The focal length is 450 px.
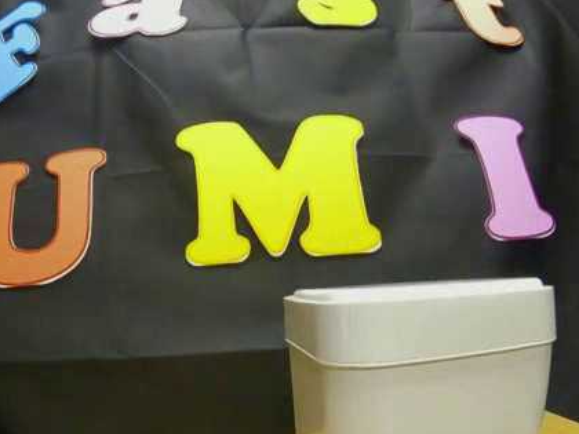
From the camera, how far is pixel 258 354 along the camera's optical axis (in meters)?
0.652

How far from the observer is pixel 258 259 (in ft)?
2.322

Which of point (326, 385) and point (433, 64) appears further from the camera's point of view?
point (433, 64)

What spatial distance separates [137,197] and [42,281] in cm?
23.2

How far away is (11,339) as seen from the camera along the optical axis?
605 millimetres

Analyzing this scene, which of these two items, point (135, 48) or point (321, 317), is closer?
point (321, 317)

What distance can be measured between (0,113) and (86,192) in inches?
11.39

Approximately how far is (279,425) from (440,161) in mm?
602

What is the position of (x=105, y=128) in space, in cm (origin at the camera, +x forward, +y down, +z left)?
(75.7, -20.1, 32.5)

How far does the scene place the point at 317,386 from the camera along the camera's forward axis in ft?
0.832

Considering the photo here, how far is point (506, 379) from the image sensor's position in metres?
0.244

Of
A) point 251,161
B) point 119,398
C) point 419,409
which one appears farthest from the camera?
point 251,161

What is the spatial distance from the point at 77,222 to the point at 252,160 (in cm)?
32.2

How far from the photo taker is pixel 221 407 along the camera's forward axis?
2.071 ft

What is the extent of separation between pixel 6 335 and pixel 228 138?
548 millimetres

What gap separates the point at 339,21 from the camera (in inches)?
35.06

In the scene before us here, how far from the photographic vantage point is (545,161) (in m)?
0.784

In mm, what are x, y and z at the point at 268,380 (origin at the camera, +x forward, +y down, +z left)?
(647, 290, 29)

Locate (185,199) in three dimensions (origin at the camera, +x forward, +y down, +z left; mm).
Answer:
(735, -38, 173)

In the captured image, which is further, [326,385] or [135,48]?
[135,48]

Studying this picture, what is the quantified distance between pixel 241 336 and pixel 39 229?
410 millimetres

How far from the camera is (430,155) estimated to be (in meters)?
0.799

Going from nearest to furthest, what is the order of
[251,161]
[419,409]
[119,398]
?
[419,409], [119,398], [251,161]
